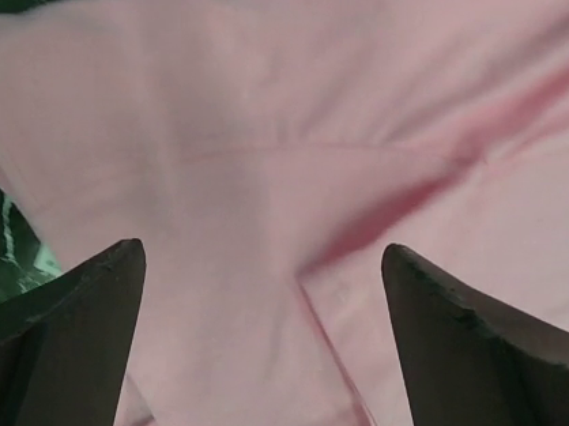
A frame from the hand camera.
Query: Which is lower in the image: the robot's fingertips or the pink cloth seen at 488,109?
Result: the robot's fingertips
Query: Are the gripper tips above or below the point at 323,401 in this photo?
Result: above
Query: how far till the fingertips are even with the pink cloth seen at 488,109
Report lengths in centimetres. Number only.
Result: 12.2
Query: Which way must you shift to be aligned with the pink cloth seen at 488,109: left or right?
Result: right
